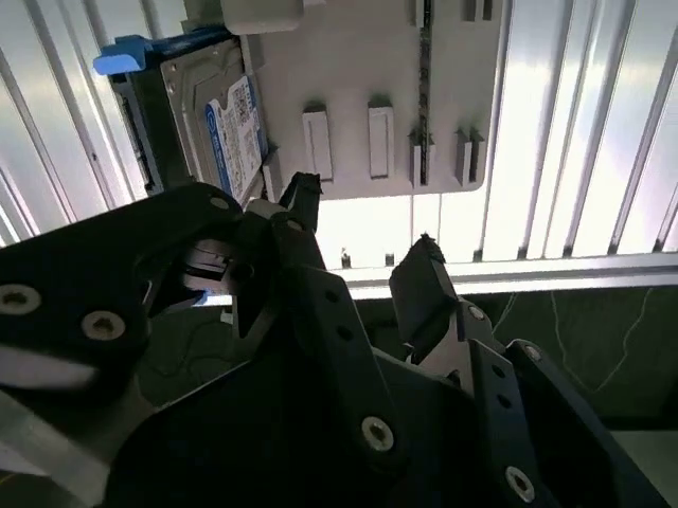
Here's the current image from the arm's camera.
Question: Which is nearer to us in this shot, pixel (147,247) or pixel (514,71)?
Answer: Pixel (147,247).

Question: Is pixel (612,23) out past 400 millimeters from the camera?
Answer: No.

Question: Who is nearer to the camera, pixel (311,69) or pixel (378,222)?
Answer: Pixel (311,69).

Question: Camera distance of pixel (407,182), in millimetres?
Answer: Approx. 336 millimeters.

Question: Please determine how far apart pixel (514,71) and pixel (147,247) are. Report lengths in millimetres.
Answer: Approx. 301 millimeters.

